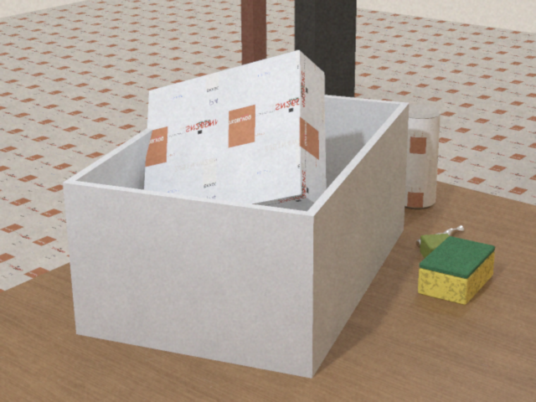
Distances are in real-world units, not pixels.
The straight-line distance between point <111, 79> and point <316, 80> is 393.4 cm.
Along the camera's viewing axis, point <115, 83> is 488.7 cm out.
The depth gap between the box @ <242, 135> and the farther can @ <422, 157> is 25.2 cm.
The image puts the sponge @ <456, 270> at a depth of 112.2 cm.
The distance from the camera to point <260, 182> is 106.7 cm.
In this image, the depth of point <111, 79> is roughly 494.4 cm.
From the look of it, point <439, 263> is 113.8 cm from the camera.
